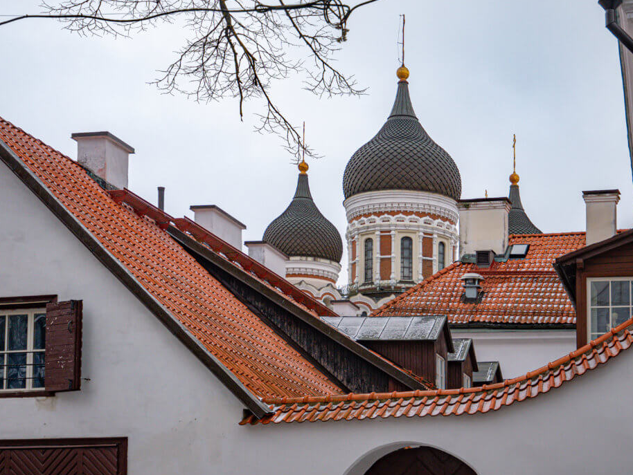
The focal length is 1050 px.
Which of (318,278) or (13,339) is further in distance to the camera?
(318,278)

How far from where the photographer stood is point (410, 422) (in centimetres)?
1109

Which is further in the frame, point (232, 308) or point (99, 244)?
point (232, 308)

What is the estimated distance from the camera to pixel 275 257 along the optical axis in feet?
78.6

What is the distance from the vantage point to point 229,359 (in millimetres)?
12905

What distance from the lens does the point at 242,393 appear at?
38.4ft

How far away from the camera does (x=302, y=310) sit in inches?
669

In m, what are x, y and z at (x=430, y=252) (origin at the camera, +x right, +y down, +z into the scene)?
(6.04, 0.81, 55.66)

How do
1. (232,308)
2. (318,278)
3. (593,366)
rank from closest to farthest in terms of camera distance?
(593,366) → (232,308) → (318,278)

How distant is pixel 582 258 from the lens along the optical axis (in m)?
16.3

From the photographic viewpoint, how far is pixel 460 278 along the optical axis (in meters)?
29.6

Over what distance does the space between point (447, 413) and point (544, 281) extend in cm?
1802

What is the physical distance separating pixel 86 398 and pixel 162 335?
1187 millimetres

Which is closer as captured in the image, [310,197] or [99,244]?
[99,244]

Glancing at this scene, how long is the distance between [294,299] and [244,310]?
316 centimetres

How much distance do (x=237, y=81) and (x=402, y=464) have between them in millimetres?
5227

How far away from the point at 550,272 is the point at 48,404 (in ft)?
60.4

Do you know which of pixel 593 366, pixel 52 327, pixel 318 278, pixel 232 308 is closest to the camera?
pixel 593 366

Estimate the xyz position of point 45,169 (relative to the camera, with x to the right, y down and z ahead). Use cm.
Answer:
(-374, -94, 1445)

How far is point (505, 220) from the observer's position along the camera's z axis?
31.0 meters

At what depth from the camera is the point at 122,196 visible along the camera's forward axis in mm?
16970

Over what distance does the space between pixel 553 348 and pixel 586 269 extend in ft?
34.5

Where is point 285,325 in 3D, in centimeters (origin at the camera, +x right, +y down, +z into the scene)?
(-51, 145, 1734)
